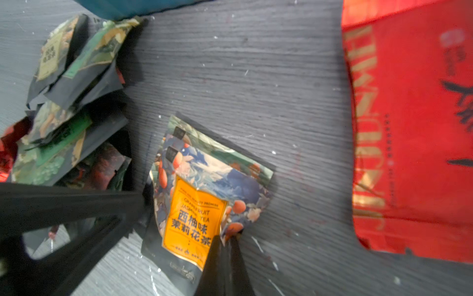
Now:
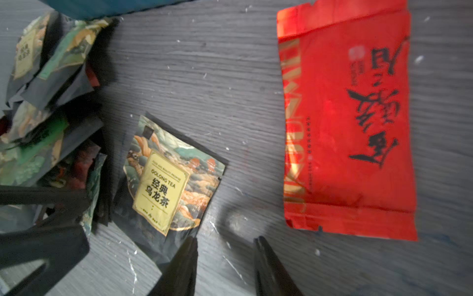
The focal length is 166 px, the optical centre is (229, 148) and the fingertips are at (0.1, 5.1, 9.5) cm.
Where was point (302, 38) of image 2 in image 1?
[376, 25]
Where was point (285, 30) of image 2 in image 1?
[353, 17]
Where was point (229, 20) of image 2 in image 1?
[275, 13]
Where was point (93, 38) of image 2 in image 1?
[123, 37]
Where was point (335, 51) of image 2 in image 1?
[422, 37]
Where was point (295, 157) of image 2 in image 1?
[371, 161]
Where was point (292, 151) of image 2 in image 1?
[366, 155]
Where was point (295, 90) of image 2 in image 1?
[369, 82]
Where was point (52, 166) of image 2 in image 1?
[72, 167]
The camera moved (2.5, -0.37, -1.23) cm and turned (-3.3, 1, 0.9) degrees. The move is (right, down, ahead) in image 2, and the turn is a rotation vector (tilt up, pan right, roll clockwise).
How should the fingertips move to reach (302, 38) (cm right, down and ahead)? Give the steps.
Same point in image 1: (376, 25)
Lens distortion: small
Without the rotation = (376, 25) rotated by (3.3, -1, -0.9) degrees = (375, 9)
Parallax in x = 375 - 302 = 73 px
Pixels from centre = 375 - 229 = 146 px
Depth = (focal length × move right - pixels from centre × move ahead) / parallax = (166 × 2.5 - 146 × (-1.23)) / 73 = (415 - (-179.58)) / 73 = 594.58 / 73 = 8.1 cm
Right of the camera ≈ 3.6 cm
Down from the camera ≈ -5.1 cm
From the fingertips = (right, down, depth) - fingertips = (3.6, -5.1, 8.1) - (0.1, 5.1, 9.5) = (3.5, -10.2, -1.4) cm
Between the fingers? no
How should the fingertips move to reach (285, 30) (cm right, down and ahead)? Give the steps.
Same point in image 1: (353, 17)
Lens distortion: small
Without the rotation = (353, 17) rotated by (3.3, -1, -0.9) degrees = (352, 1)
Parallax in x = 352 - 285 = 67 px
Pixels from centre = 352 - 229 = 123 px
Depth = (focal length × move right - pixels from centre × move ahead) / parallax = (166 × 2.5 - 123 × (-1.23)) / 67 = (415 - (-151.29)) / 67 = 566.29 / 67 = 8.5 cm
Right of the camera ≈ 2.9 cm
Down from the camera ≈ -5.6 cm
From the fingertips = (right, down, depth) - fingertips = (2.9, -5.6, 8.5) - (0.1, 5.1, 9.5) = (2.8, -10.7, -1.0) cm
Between the fingers? no
